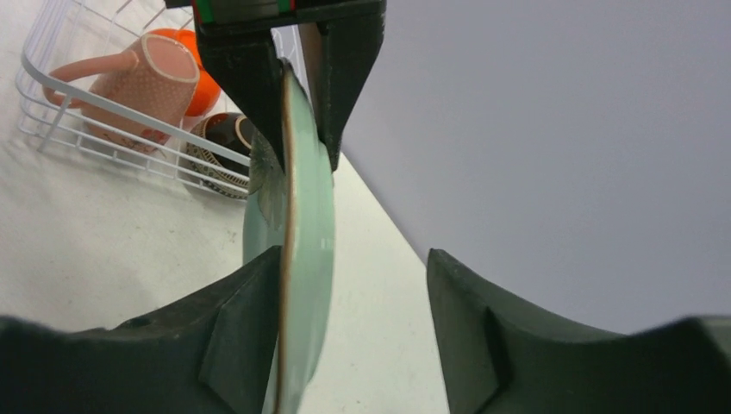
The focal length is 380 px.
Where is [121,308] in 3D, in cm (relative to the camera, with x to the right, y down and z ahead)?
(-21.7, 9.2, 33.3)

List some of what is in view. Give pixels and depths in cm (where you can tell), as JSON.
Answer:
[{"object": "pink mug", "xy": [143, 82], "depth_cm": 31.7}, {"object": "orange-red bowl", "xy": [202, 87]}, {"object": "plate", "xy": [302, 216], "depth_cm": 11.4}, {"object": "brown bowl", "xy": [226, 141]}]

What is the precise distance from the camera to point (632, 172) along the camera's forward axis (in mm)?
599

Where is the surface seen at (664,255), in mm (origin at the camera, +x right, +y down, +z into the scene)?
(518, 85, 635)

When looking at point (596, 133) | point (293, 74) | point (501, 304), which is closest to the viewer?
point (501, 304)

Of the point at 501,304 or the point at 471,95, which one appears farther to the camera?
the point at 471,95

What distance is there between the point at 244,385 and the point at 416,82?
25.11 inches

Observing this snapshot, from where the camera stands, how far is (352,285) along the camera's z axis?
58.8 cm

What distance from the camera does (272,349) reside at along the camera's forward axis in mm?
120

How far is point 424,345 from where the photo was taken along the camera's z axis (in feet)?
2.16

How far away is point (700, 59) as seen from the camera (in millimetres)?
509

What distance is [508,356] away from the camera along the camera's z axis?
65 millimetres

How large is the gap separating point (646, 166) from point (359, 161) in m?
0.49

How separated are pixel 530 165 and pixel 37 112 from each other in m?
0.67

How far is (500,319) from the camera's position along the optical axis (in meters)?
0.07

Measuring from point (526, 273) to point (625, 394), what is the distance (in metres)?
0.76

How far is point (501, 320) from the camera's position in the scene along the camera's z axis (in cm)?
7.4

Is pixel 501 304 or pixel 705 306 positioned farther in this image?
pixel 705 306
